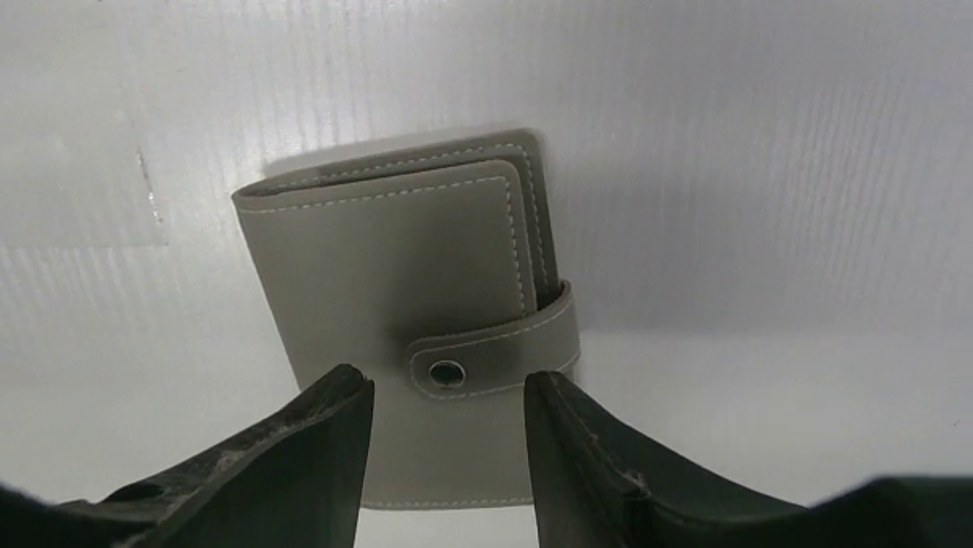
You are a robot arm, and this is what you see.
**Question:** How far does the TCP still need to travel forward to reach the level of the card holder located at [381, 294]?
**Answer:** approx. 2.8 centimetres

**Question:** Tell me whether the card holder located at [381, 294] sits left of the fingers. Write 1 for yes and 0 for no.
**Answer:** 1

